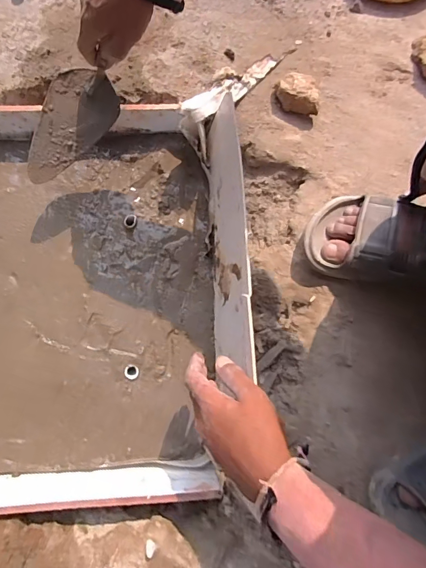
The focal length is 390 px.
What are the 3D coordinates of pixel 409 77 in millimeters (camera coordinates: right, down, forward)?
(294, -316, 586)

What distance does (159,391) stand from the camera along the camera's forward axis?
548mm

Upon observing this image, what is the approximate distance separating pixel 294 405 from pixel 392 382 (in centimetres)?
12.4

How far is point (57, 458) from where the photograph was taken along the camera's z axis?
52.1 centimetres

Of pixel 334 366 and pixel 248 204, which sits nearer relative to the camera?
pixel 334 366

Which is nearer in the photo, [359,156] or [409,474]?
[409,474]

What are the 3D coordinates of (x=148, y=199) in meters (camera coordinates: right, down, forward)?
(-0.098, -0.128, 0.553)

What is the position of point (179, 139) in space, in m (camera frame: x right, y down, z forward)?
(-0.052, -0.223, 0.559)

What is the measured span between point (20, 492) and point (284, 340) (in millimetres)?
373

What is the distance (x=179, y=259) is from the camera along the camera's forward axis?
21.86 inches

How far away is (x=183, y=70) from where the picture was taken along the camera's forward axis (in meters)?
0.536

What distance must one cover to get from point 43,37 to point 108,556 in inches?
27.22

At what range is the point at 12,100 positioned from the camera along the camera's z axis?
20.12 inches

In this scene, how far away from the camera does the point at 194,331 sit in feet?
1.819

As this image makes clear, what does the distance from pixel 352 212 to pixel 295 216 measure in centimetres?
7.2

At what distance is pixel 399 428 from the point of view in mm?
535

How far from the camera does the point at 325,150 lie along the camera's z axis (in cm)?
56.0

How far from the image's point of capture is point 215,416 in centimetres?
37.8

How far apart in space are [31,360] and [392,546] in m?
0.419

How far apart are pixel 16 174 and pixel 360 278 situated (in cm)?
50.6
